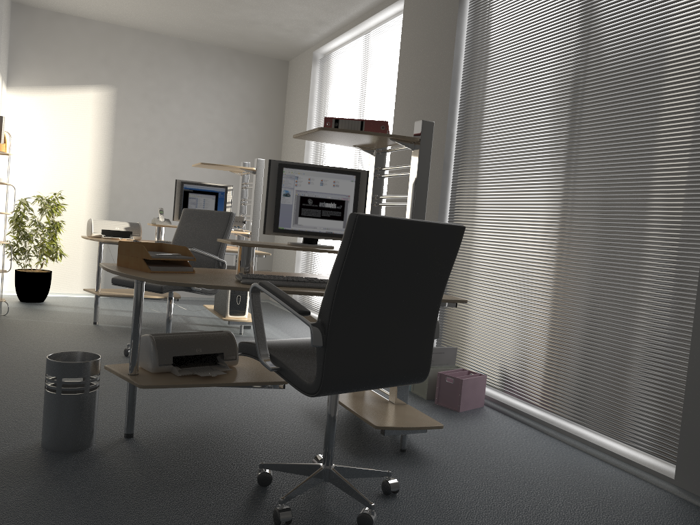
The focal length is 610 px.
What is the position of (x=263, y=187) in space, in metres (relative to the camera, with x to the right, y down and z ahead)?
(-1.06, -0.92, 7.49)

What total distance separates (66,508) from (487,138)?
10.4ft

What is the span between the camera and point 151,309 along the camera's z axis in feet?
20.4

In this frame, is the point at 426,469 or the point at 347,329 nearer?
the point at 347,329

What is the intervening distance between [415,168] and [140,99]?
481 cm

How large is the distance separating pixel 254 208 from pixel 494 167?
242 centimetres

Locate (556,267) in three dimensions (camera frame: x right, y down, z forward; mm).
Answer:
(1152, 31, 3394)

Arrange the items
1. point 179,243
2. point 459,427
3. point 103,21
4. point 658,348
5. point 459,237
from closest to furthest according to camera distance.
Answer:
point 459,237 < point 658,348 < point 459,427 < point 179,243 < point 103,21

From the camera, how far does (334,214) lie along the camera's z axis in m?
3.12

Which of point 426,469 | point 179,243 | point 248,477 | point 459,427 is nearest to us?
point 248,477

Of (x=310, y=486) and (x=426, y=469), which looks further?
(x=426, y=469)

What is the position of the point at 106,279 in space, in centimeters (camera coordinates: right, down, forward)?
(-272, 19, 680)

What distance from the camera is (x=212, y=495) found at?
2.18 meters

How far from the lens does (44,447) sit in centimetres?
246

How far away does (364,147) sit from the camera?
3392 mm

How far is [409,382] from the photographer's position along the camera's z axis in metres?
2.16

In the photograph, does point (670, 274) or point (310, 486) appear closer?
point (310, 486)

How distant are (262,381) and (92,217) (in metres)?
4.75

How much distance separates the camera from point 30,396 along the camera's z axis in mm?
3117

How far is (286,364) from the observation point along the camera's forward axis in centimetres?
207

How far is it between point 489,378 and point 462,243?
36.8 inches

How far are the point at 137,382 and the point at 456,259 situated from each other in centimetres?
241

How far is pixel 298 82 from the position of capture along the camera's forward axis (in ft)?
23.4
